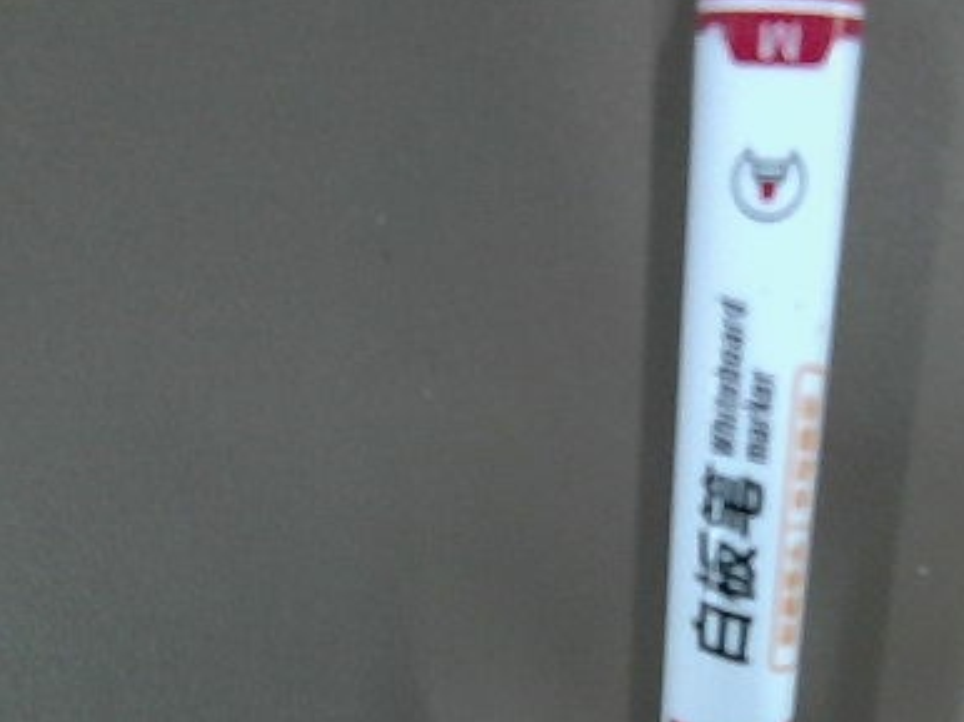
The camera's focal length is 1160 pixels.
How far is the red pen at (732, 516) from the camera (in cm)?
12.5
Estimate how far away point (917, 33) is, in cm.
11.6
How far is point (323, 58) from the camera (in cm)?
12.0
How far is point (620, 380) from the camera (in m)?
0.13
